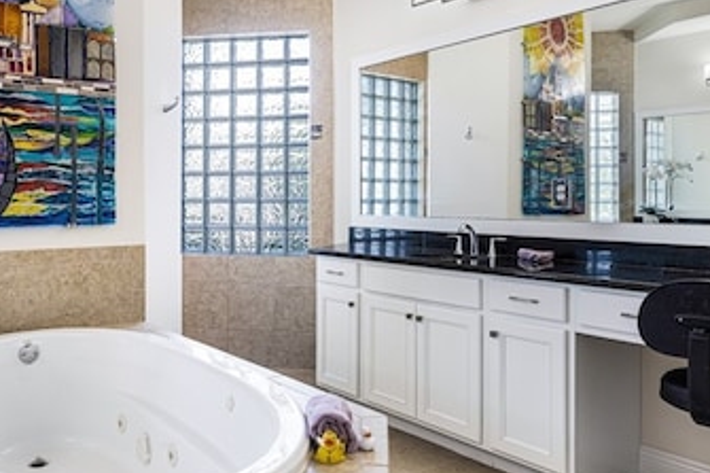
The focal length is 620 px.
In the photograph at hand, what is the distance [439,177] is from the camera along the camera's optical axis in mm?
3401

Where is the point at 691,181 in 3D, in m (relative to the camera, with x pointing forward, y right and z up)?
(2.51, 1.24, 0.21)

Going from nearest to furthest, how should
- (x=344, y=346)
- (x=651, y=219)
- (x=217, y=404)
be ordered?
(x=217, y=404) → (x=651, y=219) → (x=344, y=346)

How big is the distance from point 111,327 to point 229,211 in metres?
1.53

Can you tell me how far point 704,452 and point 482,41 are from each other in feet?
6.50

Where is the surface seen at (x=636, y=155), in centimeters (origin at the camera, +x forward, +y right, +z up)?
(265, 111, 33)

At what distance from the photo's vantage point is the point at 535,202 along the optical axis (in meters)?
2.99

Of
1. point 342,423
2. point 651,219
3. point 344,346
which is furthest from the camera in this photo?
point 344,346

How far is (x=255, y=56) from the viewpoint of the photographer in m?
4.02

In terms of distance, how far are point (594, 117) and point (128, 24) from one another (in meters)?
2.11

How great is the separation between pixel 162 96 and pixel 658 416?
8.43 feet

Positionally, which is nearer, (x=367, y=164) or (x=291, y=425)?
(x=291, y=425)

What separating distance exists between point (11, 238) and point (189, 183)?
167cm

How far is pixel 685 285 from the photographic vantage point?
79.5 inches

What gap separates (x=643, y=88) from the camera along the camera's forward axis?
2.63 meters

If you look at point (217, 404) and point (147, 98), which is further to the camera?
point (147, 98)

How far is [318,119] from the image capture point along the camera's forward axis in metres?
3.95

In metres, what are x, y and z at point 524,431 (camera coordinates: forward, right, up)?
(2.52, 0.63, -0.74)

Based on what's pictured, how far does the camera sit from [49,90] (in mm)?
2497

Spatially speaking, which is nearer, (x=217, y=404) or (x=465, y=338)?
(x=217, y=404)

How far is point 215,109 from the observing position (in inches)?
159

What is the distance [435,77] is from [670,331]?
71.2 inches

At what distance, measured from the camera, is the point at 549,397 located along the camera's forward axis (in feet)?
8.00
